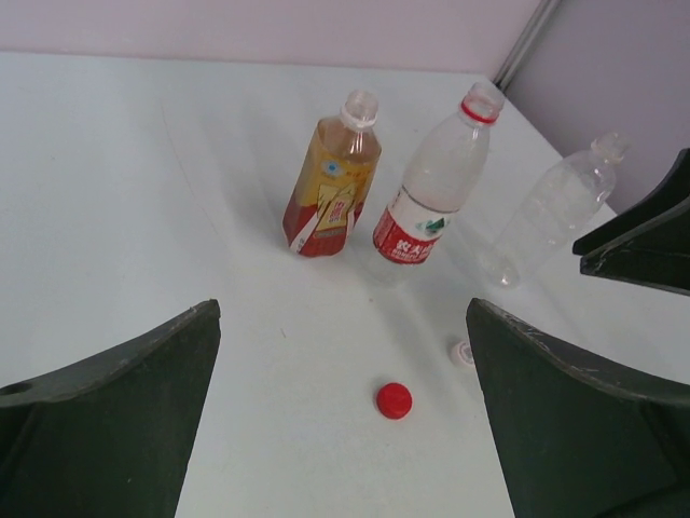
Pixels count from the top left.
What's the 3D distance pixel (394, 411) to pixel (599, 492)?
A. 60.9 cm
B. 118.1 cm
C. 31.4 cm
C
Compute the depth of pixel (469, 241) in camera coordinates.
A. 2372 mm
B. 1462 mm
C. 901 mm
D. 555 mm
D
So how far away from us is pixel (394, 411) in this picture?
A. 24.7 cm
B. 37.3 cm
B
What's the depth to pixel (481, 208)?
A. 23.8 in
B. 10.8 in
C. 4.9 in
A
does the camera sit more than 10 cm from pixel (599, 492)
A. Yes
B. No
B
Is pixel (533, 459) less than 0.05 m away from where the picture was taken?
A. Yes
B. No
B
